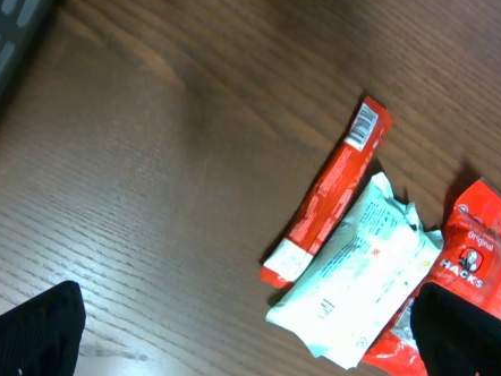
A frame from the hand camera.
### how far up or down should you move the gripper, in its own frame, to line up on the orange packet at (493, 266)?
Down: 10.9 centimeters.

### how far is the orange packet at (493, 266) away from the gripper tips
25.7 centimeters.

